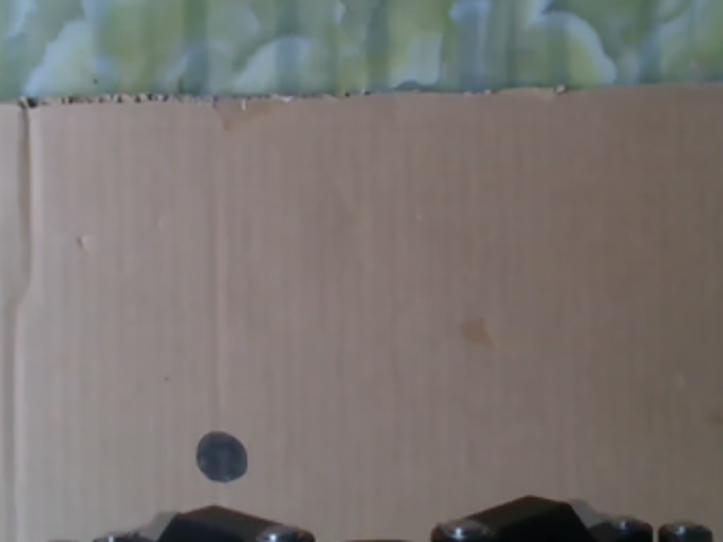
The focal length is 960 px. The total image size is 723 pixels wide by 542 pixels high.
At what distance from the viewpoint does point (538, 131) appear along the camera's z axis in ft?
1.35

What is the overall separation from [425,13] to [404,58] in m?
0.02

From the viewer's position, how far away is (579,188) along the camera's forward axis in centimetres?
41.0

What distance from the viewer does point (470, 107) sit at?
410 millimetres

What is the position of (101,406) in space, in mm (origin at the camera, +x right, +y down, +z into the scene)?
(-110, 57, 414)

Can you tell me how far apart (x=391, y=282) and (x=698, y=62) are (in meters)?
0.17

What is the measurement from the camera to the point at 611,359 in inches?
16.24

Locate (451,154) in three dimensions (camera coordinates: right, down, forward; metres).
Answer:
(0.038, -0.050, 0.410)

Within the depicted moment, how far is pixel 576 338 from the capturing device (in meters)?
0.41

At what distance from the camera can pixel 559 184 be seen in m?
0.41

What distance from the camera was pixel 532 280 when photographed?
1.350ft

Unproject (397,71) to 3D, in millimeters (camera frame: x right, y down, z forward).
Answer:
(16, -87, 415)

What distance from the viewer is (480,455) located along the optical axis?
0.41 meters

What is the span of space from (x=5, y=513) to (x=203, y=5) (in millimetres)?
231

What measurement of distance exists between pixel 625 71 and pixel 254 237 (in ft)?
0.58

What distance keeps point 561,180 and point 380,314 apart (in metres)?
0.10

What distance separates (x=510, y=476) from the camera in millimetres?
414

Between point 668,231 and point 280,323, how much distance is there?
0.561 ft
